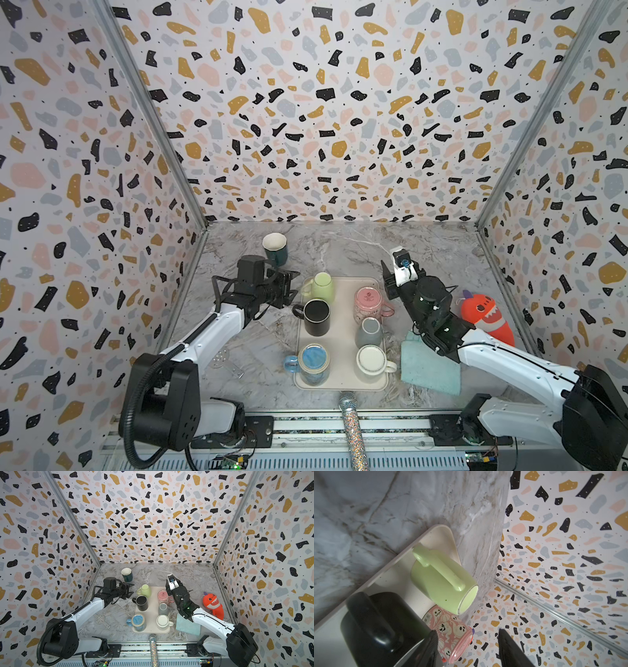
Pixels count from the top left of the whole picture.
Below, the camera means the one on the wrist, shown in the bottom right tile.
- How far is it, along the gripper's heading, from the fingertips to the light green mug @ <439, 579> (cm)? Return JSON.
- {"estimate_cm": 8.6}
- How far is it, along the gripper's heading, from the fingertips to the pink ghost-print mug @ <449, 630> (cm)? Return JSON.
- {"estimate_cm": 11.7}
- Are you pointing at the light green mug @ <439, 579> closely enough that the miss is under 3 cm? Return JSON.
- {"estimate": false}
- Which way must you shift to be aligned with the pink ghost-print mug @ <449, 630>: left or right? Return JSON.
- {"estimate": "left"}
